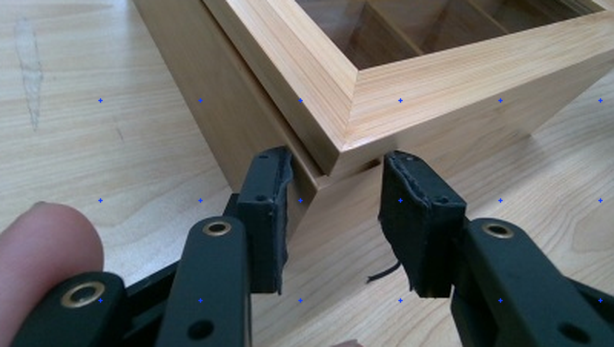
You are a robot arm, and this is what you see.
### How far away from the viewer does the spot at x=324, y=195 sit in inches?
3.7 inches.

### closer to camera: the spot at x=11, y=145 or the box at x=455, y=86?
The box at x=455, y=86 is in front.

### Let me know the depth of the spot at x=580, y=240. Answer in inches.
Looks like 8.4 inches.

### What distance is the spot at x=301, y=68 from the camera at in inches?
Roughly 3.6 inches.

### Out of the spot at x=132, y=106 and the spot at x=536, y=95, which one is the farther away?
I'd go with the spot at x=132, y=106.

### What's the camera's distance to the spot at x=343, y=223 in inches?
About 6.0 inches from the camera.

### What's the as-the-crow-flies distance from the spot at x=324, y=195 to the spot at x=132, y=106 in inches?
It comes to 5.5 inches.

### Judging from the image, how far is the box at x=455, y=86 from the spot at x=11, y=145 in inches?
Roughly 7.5 inches.

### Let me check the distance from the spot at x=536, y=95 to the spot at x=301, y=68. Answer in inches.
approx 5.0 inches

